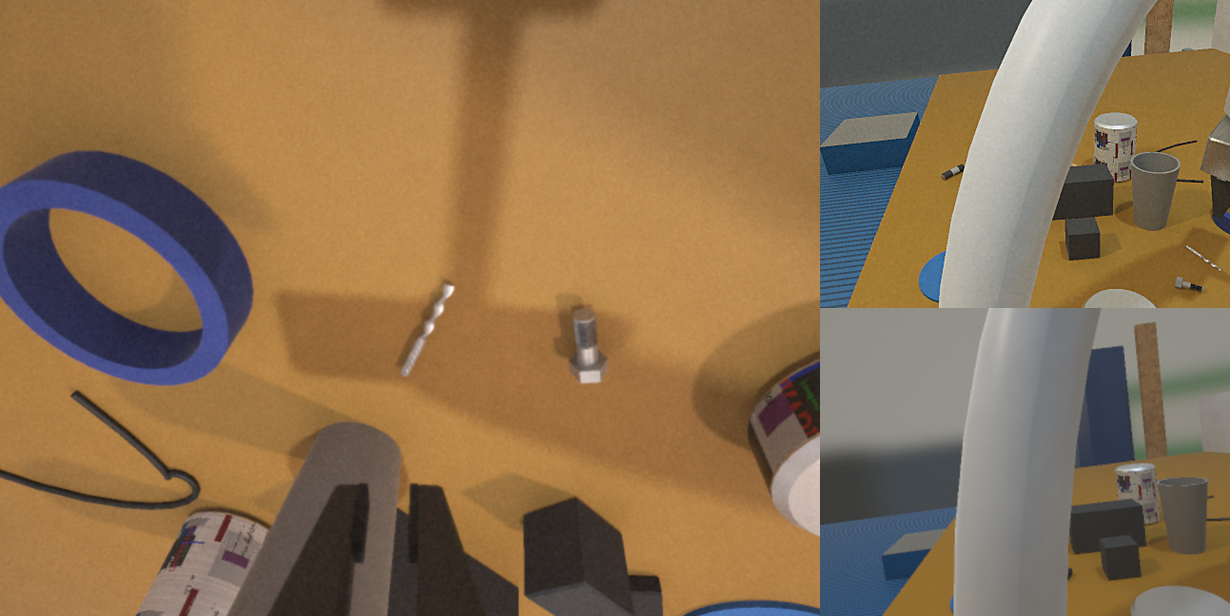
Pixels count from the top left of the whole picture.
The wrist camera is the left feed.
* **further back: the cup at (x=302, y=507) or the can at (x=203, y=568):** the can
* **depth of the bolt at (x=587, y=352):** 18.9 centimetres
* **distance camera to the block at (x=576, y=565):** 24.0 centimetres
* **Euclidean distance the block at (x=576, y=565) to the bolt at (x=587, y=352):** 11.7 centimetres
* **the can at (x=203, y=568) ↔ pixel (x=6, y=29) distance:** 28.5 centimetres
